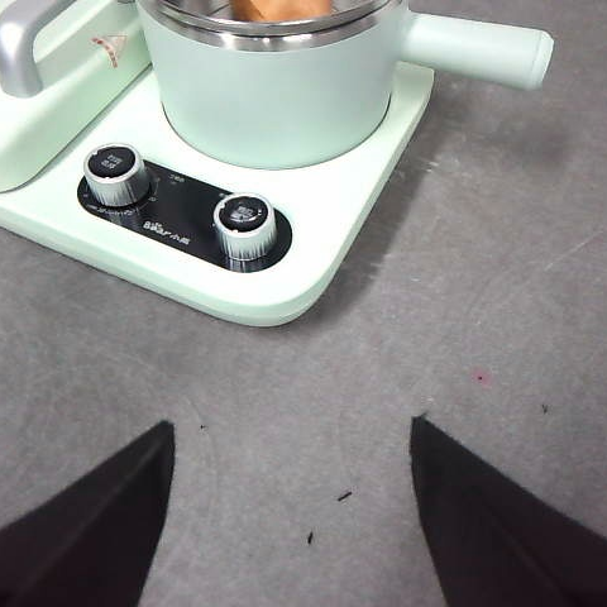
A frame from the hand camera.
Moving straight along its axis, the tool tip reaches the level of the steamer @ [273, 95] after 0.220 m.
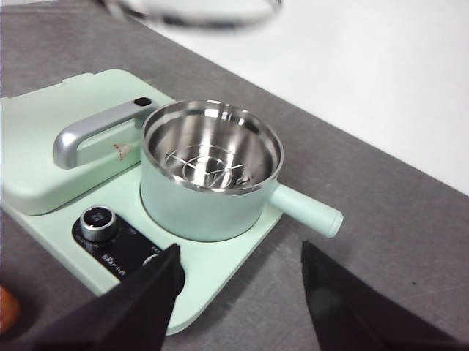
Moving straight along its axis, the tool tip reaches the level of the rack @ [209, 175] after 0.271 m.
